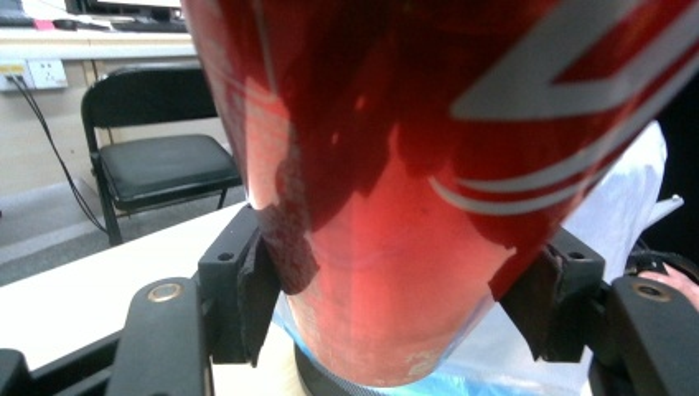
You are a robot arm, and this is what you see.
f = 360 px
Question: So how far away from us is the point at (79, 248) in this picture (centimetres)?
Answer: Around 134 cm.

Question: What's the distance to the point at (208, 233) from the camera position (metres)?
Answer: Around 0.51 m.

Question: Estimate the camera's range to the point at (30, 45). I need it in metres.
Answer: Around 1.07 m.

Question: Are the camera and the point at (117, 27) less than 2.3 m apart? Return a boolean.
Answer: True

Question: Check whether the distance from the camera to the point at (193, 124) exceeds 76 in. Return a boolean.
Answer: False

